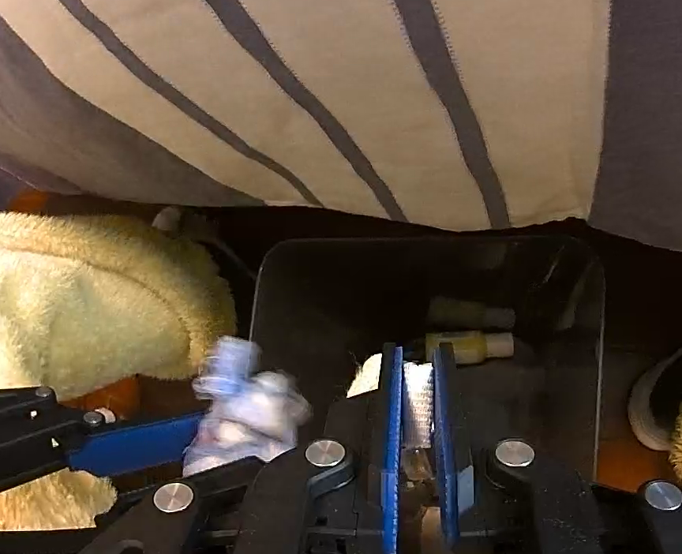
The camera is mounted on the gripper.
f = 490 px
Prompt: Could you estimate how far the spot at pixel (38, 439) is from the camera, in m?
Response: 0.136 m

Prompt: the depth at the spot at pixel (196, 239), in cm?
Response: 48.5 cm

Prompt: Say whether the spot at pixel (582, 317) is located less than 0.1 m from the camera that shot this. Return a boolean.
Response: False

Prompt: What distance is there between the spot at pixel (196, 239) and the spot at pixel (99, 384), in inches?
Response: 7.2 in

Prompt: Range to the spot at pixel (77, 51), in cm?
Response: 15.1 cm

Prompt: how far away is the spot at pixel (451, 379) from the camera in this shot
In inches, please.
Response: 4.0 in

